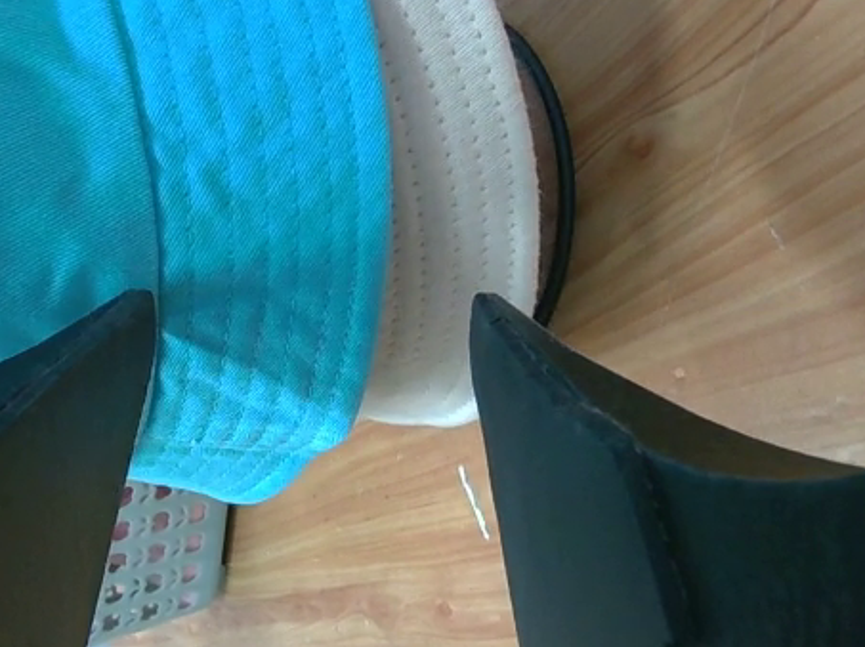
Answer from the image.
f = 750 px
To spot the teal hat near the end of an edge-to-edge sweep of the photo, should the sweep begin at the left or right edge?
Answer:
Right
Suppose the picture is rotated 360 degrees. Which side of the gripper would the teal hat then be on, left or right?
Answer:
Left
